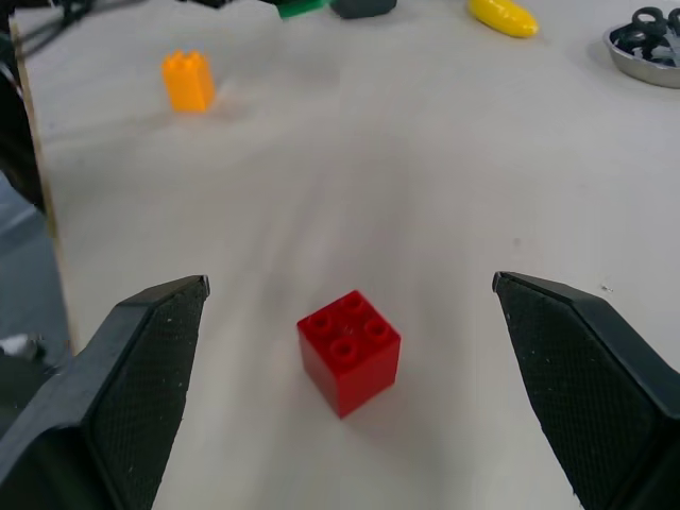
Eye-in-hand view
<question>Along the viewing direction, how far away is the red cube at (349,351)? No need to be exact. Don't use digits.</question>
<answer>one hundred sixty-one millimetres</answer>
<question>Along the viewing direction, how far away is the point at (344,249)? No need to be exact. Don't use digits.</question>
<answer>two hundred fifty-two millimetres</answer>
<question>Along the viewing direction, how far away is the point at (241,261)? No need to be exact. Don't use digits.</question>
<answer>two hundred forty-seven millimetres</answer>
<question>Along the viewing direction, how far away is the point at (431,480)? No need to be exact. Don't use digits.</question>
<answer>one hundred sixty-one millimetres</answer>
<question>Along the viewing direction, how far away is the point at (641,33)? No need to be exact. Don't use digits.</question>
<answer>four hundred thirty-eight millimetres</answer>
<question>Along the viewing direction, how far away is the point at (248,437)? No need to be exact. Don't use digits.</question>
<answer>one hundred seventy-five millimetres</answer>
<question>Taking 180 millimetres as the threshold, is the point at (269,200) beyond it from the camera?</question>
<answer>yes</answer>
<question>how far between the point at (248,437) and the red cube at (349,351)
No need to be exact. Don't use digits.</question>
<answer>fifty-nine millimetres</answer>
